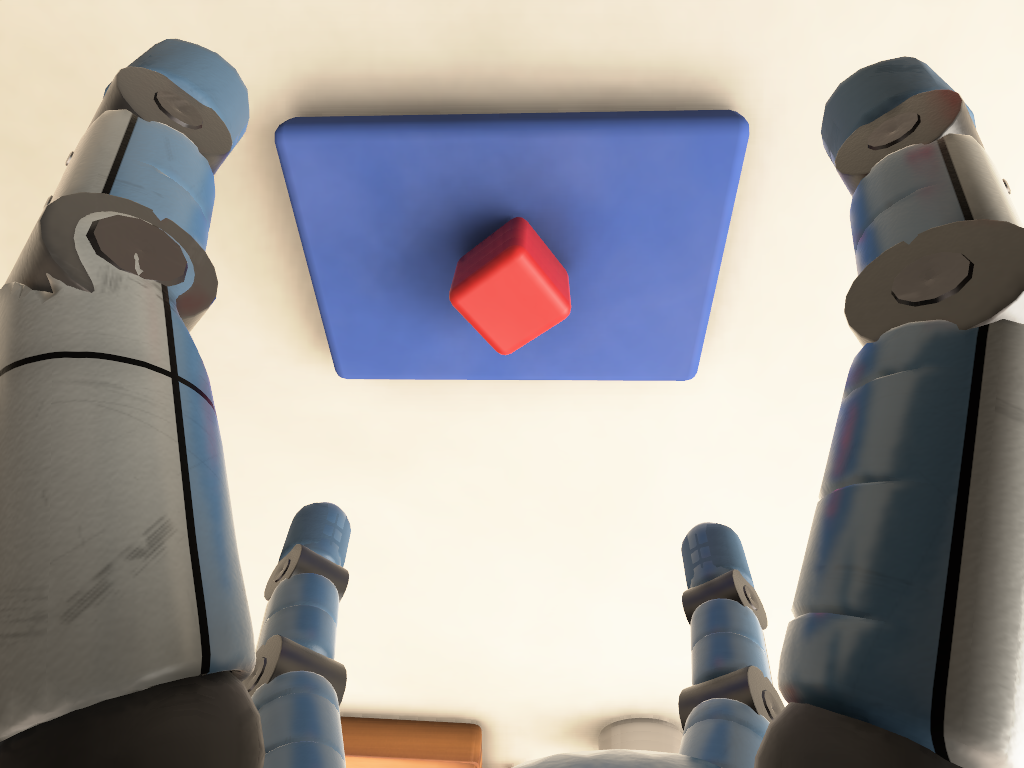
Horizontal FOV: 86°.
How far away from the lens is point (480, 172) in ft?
0.582

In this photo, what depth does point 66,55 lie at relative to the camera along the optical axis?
178 mm

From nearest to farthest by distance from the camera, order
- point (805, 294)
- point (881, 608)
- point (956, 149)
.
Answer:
point (881, 608), point (956, 149), point (805, 294)

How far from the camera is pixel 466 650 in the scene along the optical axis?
396 mm

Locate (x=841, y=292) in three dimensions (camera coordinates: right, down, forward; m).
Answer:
(0.129, -0.036, 0.217)

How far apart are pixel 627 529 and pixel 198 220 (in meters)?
0.277

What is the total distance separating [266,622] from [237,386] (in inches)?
5.94

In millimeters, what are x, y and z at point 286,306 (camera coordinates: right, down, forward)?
(-94, -32, 231)

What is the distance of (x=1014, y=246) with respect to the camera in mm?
55

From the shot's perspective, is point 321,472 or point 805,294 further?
point 321,472

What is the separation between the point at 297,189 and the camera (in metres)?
0.183

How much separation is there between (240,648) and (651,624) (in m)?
0.366

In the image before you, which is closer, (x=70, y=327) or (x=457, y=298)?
(x=70, y=327)

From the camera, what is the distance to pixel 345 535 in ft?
0.557

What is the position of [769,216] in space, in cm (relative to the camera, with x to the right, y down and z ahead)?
(9.3, -6.1, 20.0)

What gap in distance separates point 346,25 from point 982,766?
0.207 metres

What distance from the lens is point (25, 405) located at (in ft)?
0.159

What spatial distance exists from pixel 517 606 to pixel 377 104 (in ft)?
0.982

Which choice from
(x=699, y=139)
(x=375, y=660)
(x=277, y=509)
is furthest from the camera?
(x=375, y=660)

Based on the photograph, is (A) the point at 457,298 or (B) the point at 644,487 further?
(B) the point at 644,487

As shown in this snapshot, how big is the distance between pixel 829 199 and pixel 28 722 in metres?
0.232

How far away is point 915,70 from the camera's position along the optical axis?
87 mm

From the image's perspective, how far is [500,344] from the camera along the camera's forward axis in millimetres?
181
